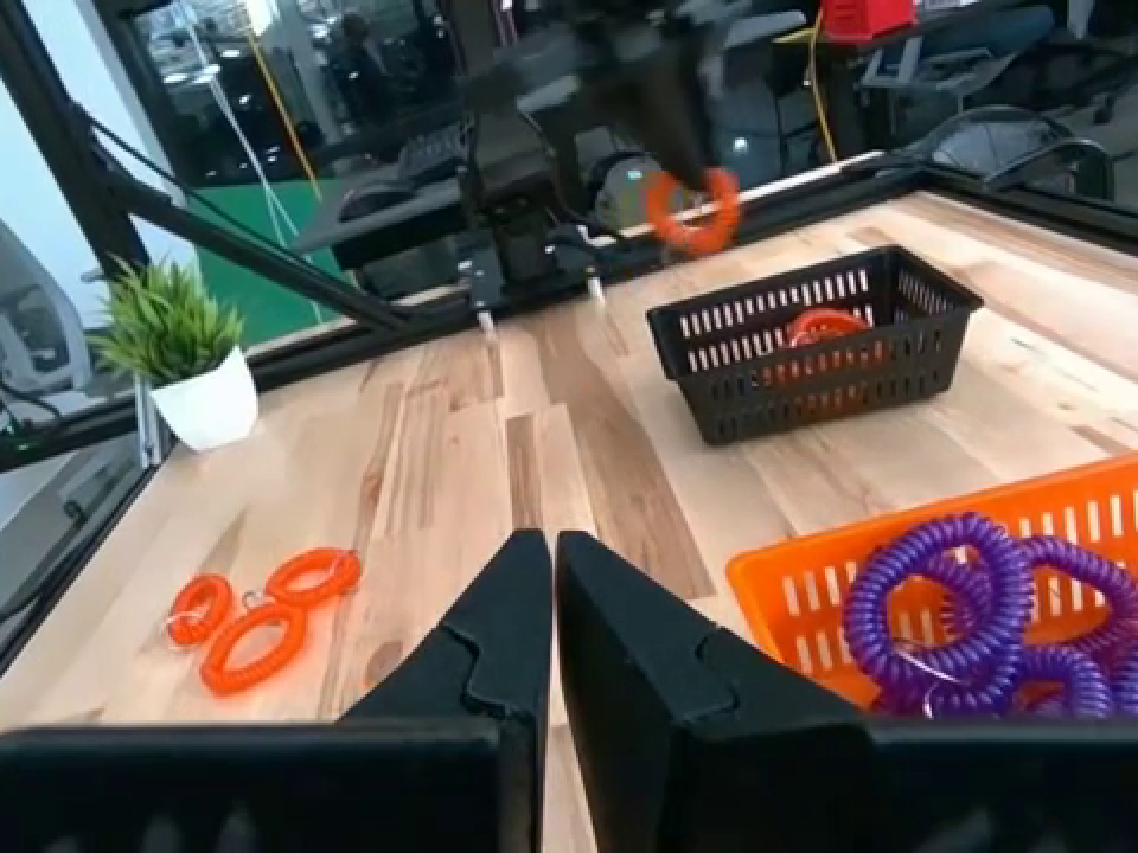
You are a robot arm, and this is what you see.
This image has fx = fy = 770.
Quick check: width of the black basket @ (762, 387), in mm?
150
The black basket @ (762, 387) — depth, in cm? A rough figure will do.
41
